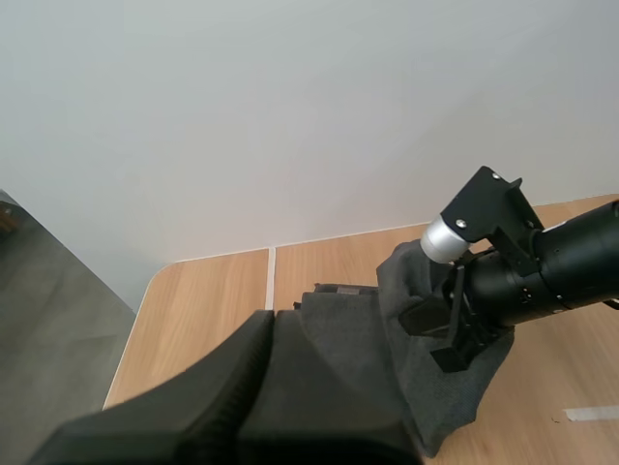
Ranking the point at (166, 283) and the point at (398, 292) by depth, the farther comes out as the point at (166, 283).
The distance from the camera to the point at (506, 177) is 54 cm.
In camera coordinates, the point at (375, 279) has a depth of 54 cm.
